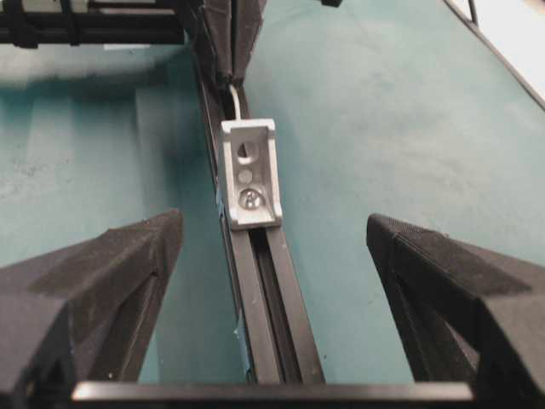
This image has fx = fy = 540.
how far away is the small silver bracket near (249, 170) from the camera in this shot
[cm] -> 20.0 cm from the camera.
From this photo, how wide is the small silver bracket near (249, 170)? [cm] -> That'd be about 2.1 cm.
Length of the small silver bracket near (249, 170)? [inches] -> It measures roughly 1.5 in.
